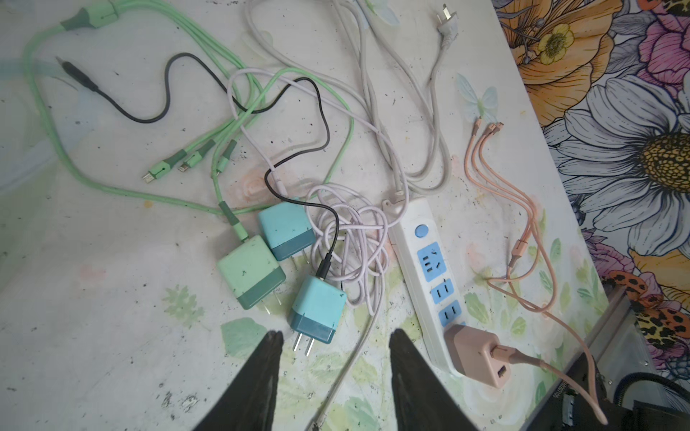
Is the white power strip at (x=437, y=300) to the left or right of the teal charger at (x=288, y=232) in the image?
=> Right.
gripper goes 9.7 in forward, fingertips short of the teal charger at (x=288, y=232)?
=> No.
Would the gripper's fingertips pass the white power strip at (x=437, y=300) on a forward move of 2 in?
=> No.
